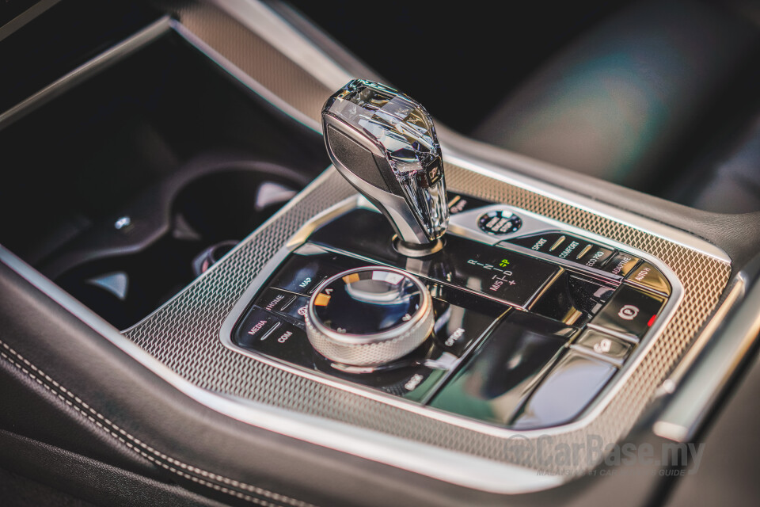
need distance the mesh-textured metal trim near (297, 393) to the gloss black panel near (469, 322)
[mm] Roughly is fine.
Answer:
I get 83mm.
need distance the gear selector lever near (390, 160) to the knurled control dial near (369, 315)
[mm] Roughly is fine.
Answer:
I get 71mm.
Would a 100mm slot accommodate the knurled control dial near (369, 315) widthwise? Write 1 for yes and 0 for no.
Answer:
1
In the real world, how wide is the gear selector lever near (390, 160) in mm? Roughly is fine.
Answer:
Probably around 44mm.
